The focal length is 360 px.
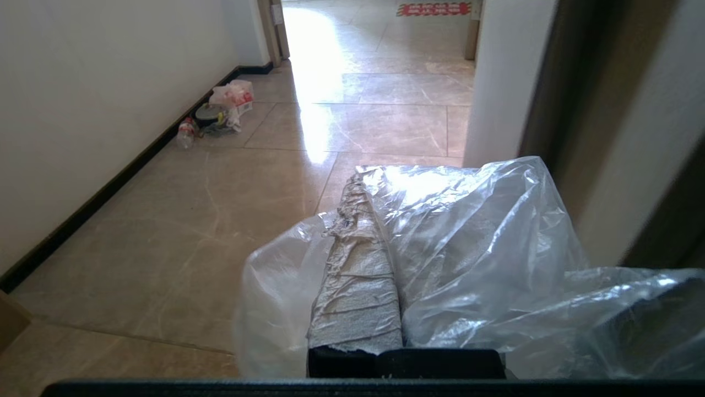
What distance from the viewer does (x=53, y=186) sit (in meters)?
1.081

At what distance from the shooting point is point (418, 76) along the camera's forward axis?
187.8 centimetres

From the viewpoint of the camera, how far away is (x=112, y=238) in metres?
1.106

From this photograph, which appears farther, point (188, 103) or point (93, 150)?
point (188, 103)

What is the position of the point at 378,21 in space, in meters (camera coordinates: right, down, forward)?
(0.204, -1.380, 2.739)

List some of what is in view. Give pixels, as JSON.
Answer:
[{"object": "trash bag", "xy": [473, 242]}]

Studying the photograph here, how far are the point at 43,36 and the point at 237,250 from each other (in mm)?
834

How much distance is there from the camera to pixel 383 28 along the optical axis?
8.450ft

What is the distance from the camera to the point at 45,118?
3.430 feet

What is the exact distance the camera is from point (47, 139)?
1053 millimetres

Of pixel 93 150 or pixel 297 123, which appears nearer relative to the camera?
pixel 93 150

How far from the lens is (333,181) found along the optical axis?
1.242 meters

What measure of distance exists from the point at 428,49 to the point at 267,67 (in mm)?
974

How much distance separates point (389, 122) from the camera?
5.013 ft

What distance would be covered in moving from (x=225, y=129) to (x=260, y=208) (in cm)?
57.9

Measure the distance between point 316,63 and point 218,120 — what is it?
2.845ft

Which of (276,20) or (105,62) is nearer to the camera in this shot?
(105,62)

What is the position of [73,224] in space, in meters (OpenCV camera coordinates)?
(-0.897, 0.076, 1.142)
